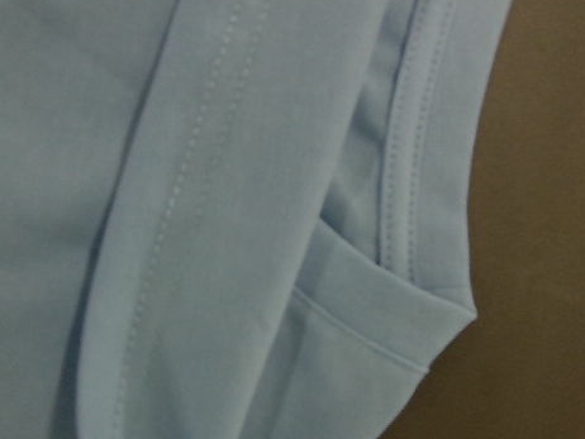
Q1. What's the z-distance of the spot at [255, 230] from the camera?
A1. 14.2 centimetres.

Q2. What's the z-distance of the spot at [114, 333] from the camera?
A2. 13.6 centimetres.

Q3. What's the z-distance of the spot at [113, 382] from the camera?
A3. 13.6 centimetres.

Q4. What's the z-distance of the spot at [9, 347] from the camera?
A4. 13.1 centimetres.

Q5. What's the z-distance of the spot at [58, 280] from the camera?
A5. 13.4 centimetres.

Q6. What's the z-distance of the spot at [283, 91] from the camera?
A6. 14.3 centimetres.

